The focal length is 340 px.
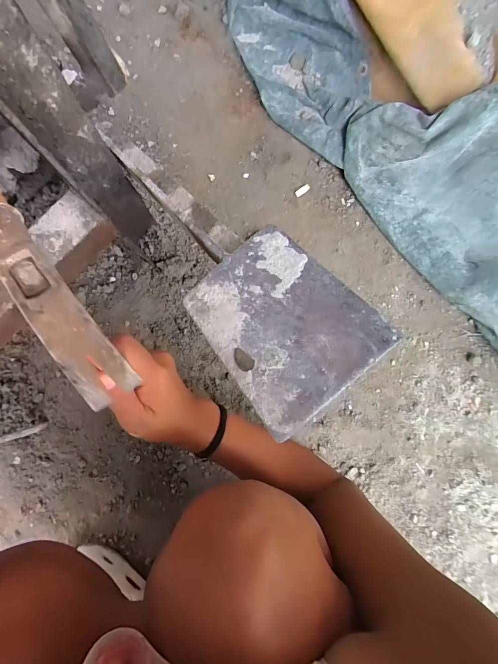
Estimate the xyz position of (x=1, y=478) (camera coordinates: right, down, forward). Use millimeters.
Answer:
(-426, 252, 590)

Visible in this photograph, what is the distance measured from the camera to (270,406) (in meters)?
0.283

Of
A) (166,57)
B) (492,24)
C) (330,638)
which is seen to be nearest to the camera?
(330,638)

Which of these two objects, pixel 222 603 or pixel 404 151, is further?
pixel 404 151

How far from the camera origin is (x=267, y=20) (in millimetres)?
637

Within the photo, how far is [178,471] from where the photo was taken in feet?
1.939

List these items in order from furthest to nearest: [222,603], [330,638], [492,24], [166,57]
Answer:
1. [166,57]
2. [492,24]
3. [330,638]
4. [222,603]

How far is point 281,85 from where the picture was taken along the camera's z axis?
0.643m

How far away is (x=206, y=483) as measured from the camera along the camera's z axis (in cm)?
58.3

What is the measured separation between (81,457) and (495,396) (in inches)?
28.73

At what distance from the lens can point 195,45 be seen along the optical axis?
0.665 m

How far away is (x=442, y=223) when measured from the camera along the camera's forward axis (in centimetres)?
62.3

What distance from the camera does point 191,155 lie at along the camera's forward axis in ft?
2.158

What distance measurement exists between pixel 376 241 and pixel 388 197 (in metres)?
0.081

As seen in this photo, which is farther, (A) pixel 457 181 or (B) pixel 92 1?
(B) pixel 92 1

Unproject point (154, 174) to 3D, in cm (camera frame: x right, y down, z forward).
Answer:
(-12.0, -20.1, 43.7)

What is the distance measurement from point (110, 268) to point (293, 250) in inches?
17.18

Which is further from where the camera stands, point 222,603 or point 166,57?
point 166,57

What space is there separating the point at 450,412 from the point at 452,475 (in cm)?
10.6

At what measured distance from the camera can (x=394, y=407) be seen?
0.602 m

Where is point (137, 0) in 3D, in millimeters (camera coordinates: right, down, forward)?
(-219, -652, 675)

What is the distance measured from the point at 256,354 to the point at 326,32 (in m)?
0.668

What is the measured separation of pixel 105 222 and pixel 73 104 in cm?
11.3
